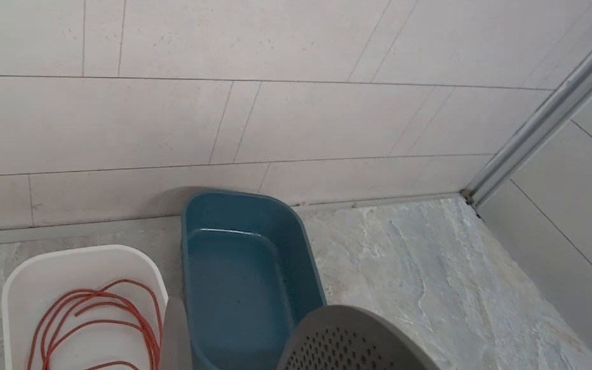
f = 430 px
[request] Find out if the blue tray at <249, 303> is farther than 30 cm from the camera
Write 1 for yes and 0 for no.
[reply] 1
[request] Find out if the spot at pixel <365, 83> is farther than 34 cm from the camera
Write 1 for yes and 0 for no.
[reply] 1
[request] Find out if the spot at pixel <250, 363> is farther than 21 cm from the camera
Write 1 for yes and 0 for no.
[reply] 1
